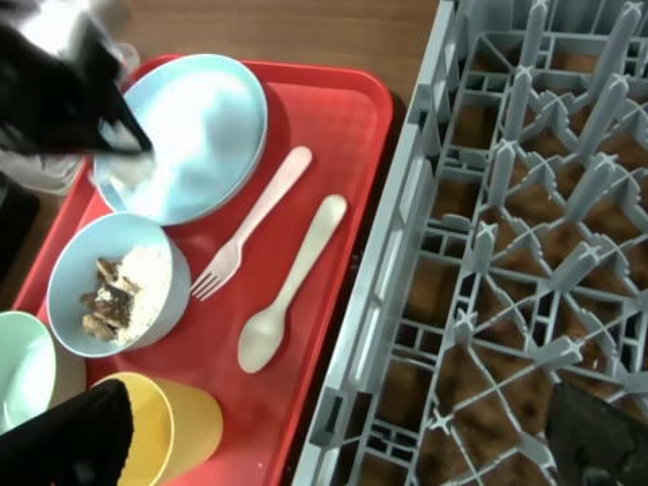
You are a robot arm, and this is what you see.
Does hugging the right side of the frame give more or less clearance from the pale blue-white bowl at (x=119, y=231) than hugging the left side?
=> More
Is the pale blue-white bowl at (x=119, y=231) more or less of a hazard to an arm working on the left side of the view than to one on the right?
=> More
